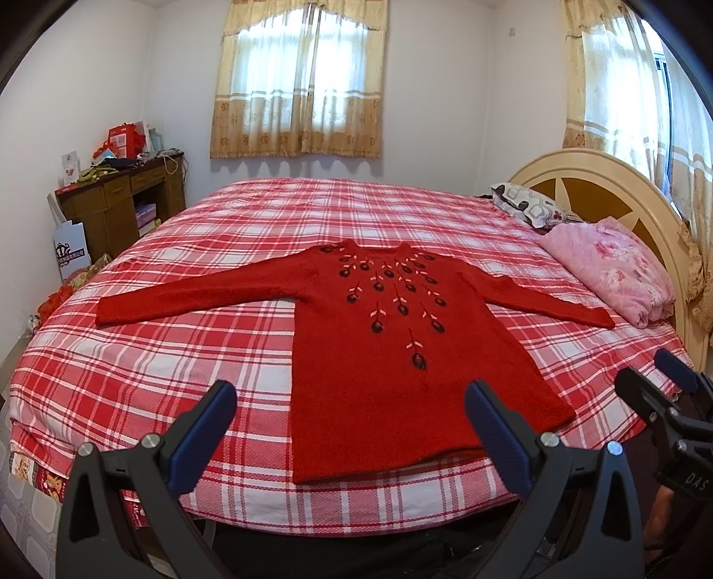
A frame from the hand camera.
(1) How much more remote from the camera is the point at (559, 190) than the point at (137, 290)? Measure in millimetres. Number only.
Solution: 706
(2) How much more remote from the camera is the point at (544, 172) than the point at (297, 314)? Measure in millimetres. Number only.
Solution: 813
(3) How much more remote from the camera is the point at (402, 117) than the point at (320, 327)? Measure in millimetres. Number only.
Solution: 1482
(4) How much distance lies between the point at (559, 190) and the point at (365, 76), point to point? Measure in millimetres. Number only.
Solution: 1690
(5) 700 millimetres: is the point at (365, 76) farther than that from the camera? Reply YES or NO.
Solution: YES
